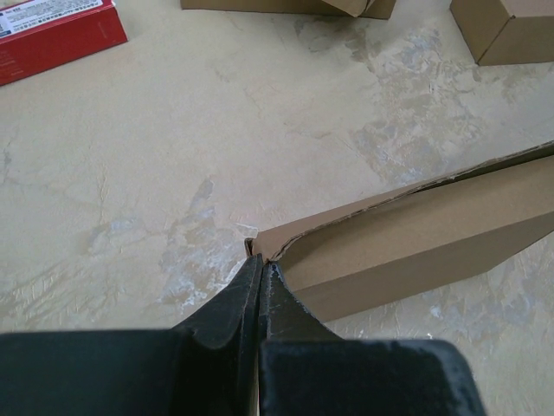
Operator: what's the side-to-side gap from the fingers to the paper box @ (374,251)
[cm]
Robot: Right by 5.0 centimetres
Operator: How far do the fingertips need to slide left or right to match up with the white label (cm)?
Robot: Left by 24.0 centimetres
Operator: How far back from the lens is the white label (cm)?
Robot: 33.1 centimetres
